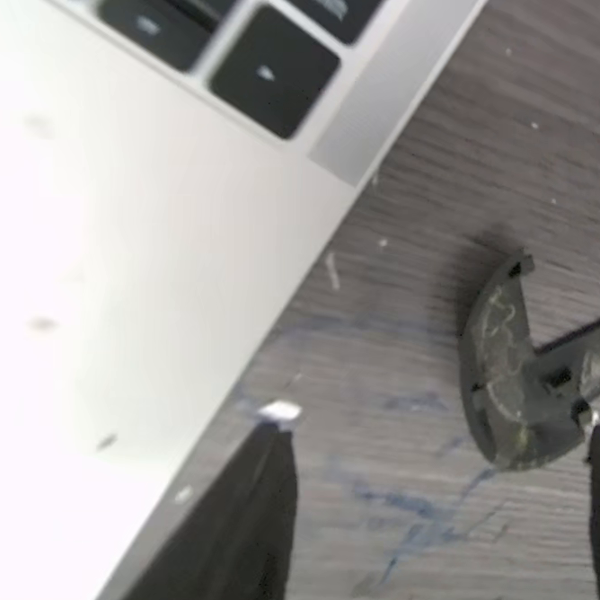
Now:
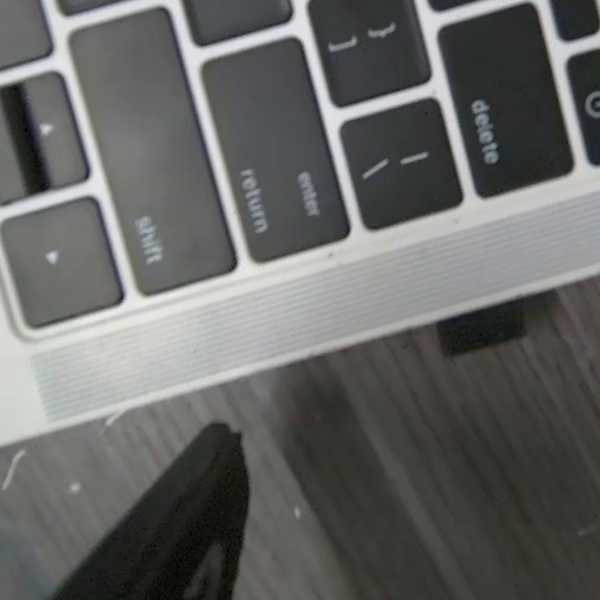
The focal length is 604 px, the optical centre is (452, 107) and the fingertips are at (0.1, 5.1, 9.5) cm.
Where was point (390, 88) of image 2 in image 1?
out of view
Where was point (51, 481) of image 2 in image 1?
[363, 252]
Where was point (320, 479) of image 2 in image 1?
[537, 92]
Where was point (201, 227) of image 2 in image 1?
out of view
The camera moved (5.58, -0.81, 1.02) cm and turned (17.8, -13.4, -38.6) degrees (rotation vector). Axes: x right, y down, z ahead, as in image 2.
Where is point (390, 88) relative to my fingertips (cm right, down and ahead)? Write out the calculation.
In image 1: out of view, so can't triangulate
Estimated depth ≈ 9.8 cm
Right of the camera = (x - centre x) × depth / focal length = (390 - 452) × 9.8 / 604 = -1.0 cm
Down from the camera = (y - centre y) × depth / focal length = (88 - 107) × 9.8 / 604 = -0.3 cm
From the fingertips = (right, down, depth) - fingertips = (-1.0, -0.3, 9.8) - (0.1, 5.1, 9.5) = (-1.1, -5.4, 0.3) cm
If I closed now, would that point be between the fingertips? no
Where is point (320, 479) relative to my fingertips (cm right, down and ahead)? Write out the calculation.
In image 1: (537, 92)
Lens distortion: small
With the camera's turn undone = (537, 92) rotated by (-17.8, 13.4, 38.6) degrees = (611, 390)
Disparity in x = 611 - 320 = 291 px
Pixels from centre = 611 - 452 = 159 px
Depth = (focal length × move right - pixels from centre × move ahead) / disparity = (604 × 5.58 - 159 × 1.02) / 291 = (3370.32 - 162.18) / 291 = 3208.14 / 291 = 11.0 cm
Right of the camera ≈ -2.4 cm
Down from the camera ≈ 6.3 cm
From the fingertips = (right, down, depth) - fingertips = (-2.4, 6.3, 11.0) - (0.1, 5.1, 9.5) = (-2.5, 1.2, 1.5) cm
If I closed now, would that point be between the fingertips? maybe
